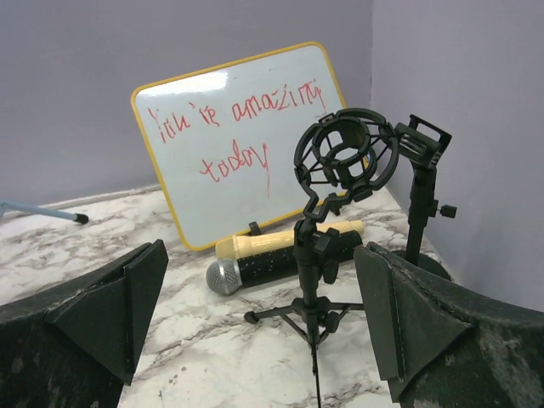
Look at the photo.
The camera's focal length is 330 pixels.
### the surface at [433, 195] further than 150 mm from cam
Yes

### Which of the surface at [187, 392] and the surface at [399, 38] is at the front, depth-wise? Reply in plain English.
The closer one is the surface at [187, 392].

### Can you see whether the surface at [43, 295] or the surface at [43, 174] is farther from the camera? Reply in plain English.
The surface at [43, 174].

